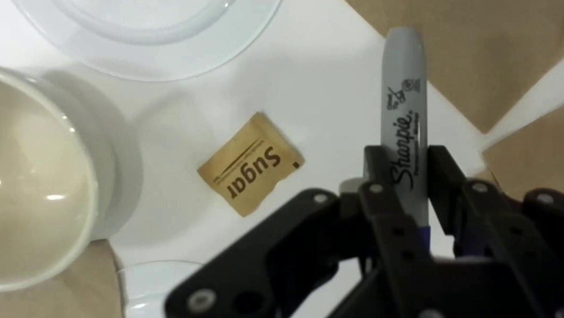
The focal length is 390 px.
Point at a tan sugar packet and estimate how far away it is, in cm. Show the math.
Position in the image: (257, 160)
Opposite edges: (220, 194), (282, 136)
Size in pixels = √((282 − 220)² + (194 − 136)²) = 85 px
Real size ≈ 6.1 cm
Distance from the camera = focal length × real size / size in pixels = 390 × 6.1 / 85 = 28.0 cm
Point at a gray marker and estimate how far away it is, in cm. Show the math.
Position in the image: (405, 62)
Opposite edges: (381, 127), (426, 127)
Size in pixels = 426 − 381 = 45 px
Real size ≈ 1.9 cm
Distance from the camera = focal length × real size / size in pixels = 390 × 1.9 / 45 = 16.5 cm
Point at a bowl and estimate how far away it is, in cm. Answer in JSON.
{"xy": [53, 153], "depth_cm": 25.8}
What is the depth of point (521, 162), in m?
0.275
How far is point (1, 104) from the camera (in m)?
0.242
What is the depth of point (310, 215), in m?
0.110
